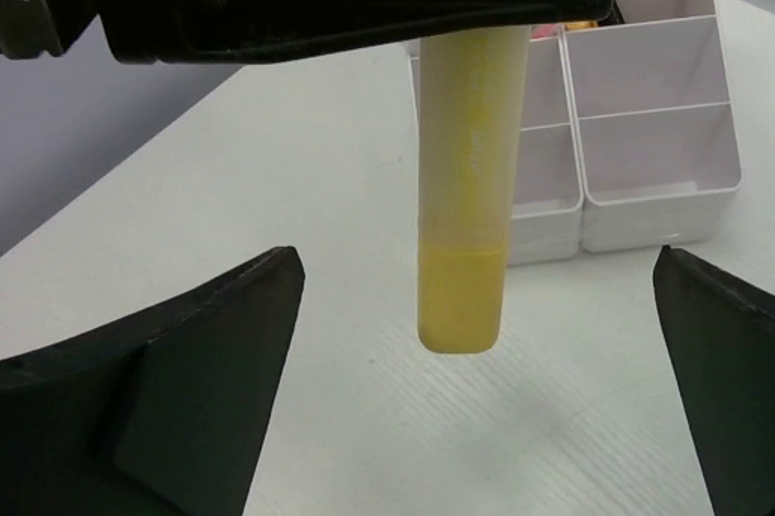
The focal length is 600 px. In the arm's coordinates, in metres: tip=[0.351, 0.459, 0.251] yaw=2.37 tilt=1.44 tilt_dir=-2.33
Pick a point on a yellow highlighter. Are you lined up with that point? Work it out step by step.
Yellow highlighter: pixel (467, 197)
Spot straight below the gripper: (475, 269)
Error right in the image ≈ 0.000 m
Error up in the image ≈ 0.011 m
Image right, in the arm's axes = (cos(yaw), sin(yaw)) = (cos(2.37), sin(2.37)) = (-0.717, 0.697)
Image up, in the arm's axes = (-sin(yaw), cos(yaw)) = (-0.697, -0.717)
Move = error right × image right + error up × image up = 0.000 × (-0.717, 0.697) + 0.011 × (-0.697, -0.717) = (-0.008, -0.008) m
Target = tip + move = (0.351, 0.459) + (-0.008, -0.008) = (0.343, 0.451) m
Distance to move = √((-0.008)² + (-0.008)²) = 0.011 m
Lined up (within 0.02 m)? 0.011 < 0.02, so yes
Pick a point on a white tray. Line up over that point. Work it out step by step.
White tray: pixel (659, 214)
Spot straight below the gripper: (475, 269)
Error right in the image ≈ 0.091 m
Error up in the image ≈ 0.118 m
Image right, in the arm's axes = (cos(yaw), sin(yaw)) = (cos(2.37), sin(2.37)) = (-0.717, 0.697)
Image up, in the arm's axes = (-sin(yaw), cos(yaw)) = (-0.697, -0.717)
Move = error right × image right + error up × image up = 0.091 × (-0.717, 0.697) + 0.118 × (-0.697, -0.717) = (-0.147, -0.021) m
Target = tip + move = (0.351, 0.459) + (-0.147, -0.021) = (0.204, 0.438) m
Distance to move = √((-0.147)² + (-0.021)²) = 0.148 m
Lined up before moving (within 0.02 m)? 0.148 ≥ 0.02, so no
